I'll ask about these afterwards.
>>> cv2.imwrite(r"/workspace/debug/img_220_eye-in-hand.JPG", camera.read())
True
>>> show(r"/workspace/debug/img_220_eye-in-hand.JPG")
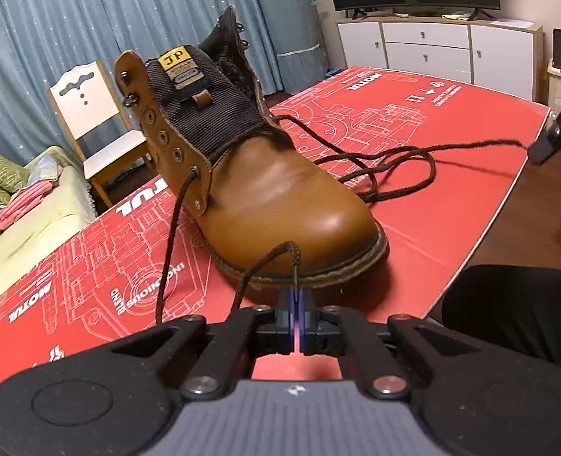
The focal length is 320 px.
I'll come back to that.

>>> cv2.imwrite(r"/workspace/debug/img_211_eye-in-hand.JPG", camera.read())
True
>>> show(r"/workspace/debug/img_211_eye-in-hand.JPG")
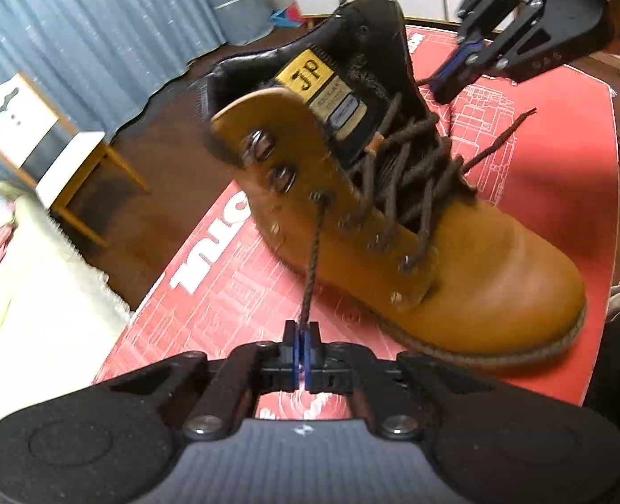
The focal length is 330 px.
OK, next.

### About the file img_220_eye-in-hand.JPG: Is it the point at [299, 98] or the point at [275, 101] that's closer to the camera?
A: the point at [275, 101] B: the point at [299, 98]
B

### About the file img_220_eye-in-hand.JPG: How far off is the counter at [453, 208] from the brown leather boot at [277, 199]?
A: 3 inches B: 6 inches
B

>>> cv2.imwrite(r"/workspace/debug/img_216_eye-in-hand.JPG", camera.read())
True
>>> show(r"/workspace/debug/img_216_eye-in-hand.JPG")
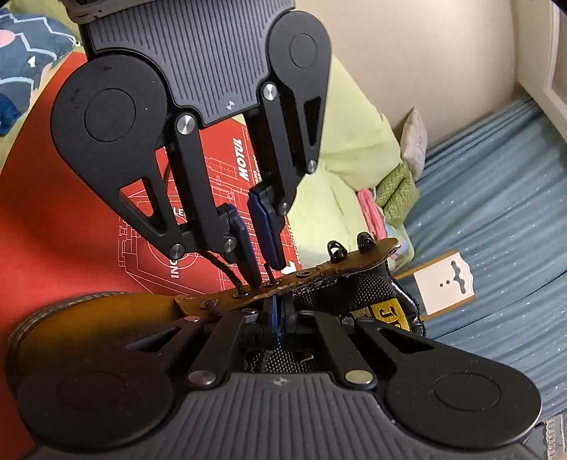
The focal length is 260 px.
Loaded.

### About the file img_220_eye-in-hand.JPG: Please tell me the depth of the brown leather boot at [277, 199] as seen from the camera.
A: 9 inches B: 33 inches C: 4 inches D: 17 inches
A

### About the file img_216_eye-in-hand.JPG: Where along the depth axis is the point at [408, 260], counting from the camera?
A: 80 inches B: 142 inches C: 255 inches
A

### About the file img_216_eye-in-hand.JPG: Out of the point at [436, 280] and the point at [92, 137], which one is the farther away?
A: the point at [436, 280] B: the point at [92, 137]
A

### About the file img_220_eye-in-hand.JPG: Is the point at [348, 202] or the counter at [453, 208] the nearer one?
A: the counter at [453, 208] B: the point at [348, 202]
B

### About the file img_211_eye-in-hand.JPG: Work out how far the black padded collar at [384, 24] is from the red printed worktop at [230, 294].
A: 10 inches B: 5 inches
A

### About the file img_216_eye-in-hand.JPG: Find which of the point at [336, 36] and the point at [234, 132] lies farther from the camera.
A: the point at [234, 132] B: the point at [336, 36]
B

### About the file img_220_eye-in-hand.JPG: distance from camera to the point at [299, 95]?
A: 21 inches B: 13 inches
A

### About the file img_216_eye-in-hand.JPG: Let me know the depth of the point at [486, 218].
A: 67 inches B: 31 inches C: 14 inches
A

